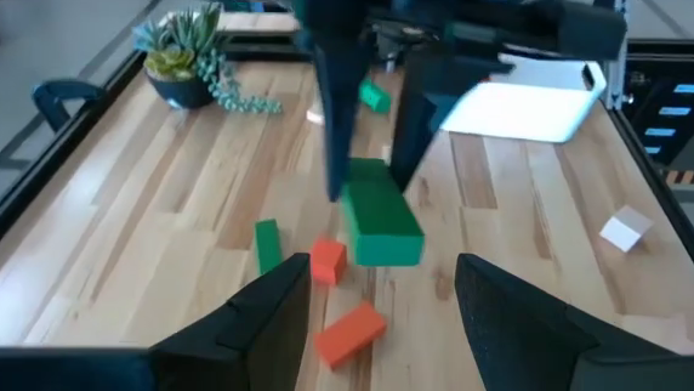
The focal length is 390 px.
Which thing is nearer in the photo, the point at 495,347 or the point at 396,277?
the point at 495,347

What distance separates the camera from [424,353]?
33.3 centimetres

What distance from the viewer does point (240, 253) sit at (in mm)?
412

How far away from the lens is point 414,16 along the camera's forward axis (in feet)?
0.527

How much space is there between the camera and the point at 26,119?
84.90 inches

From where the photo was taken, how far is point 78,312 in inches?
14.57

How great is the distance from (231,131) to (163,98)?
4.79 inches

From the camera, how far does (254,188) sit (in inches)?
18.70

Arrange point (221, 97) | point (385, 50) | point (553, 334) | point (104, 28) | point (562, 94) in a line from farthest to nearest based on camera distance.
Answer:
1. point (104, 28)
2. point (385, 50)
3. point (221, 97)
4. point (562, 94)
5. point (553, 334)

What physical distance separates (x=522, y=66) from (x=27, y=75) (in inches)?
117.28

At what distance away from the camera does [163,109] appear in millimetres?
591

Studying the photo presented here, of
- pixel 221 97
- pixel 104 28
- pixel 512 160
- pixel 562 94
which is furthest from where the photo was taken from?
pixel 104 28

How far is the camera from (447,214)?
1.437 ft

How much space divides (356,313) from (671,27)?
10.463 ft

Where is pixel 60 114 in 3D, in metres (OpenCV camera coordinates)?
(-0.431, -0.121, 0.596)

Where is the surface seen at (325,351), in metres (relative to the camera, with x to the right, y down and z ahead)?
(-0.018, 0.130, 0.324)

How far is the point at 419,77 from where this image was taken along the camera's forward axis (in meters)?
0.182

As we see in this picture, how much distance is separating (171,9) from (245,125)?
310.5 cm

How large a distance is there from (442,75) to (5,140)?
8.536 feet

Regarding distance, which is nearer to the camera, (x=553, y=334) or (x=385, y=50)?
(x=553, y=334)

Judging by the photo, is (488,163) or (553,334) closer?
(553,334)

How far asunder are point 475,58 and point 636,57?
2.087 feet

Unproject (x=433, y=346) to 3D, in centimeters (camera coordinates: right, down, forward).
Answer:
(7.6, 13.2, 33.7)
